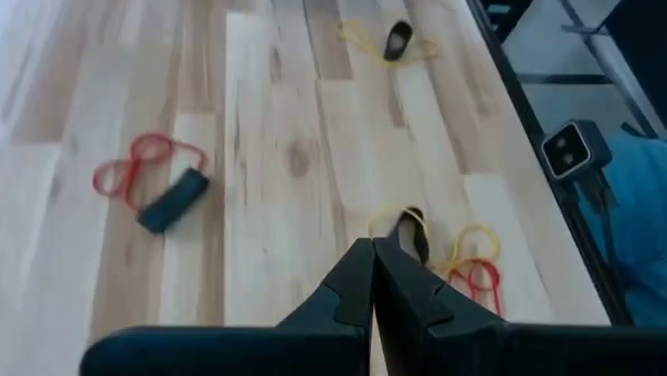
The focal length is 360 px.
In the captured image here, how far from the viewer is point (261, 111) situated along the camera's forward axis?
349 millimetres

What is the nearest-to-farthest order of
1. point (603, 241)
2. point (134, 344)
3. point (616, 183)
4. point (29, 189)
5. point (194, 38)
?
1. point (134, 344)
2. point (29, 189)
3. point (603, 241)
4. point (194, 38)
5. point (616, 183)

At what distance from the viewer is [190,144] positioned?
0.320 m

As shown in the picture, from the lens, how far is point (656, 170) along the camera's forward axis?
0.482m

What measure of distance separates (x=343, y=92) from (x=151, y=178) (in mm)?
201

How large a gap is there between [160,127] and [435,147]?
0.260 metres

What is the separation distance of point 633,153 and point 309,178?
0.482 m

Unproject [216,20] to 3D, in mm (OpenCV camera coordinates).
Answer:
(-128, -184, 398)

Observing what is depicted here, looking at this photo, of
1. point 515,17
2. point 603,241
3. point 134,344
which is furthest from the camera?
point 515,17

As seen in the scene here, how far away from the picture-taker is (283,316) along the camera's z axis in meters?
0.263

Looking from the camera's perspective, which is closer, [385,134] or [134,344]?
[134,344]

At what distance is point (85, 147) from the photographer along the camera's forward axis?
0.305m

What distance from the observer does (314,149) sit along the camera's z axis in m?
0.336

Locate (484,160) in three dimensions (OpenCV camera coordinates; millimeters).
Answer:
(153, -27, 359)

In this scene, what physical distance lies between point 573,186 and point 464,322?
351 millimetres

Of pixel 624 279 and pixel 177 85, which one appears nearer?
pixel 177 85

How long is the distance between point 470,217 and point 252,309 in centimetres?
20.6

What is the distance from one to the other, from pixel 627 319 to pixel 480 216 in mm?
148

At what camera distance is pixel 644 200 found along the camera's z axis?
18.65 inches

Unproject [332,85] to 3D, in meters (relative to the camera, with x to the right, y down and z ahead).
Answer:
(0.000, -0.107, 0.377)

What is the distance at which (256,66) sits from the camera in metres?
0.374

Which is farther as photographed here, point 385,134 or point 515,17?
point 515,17

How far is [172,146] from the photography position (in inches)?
12.46
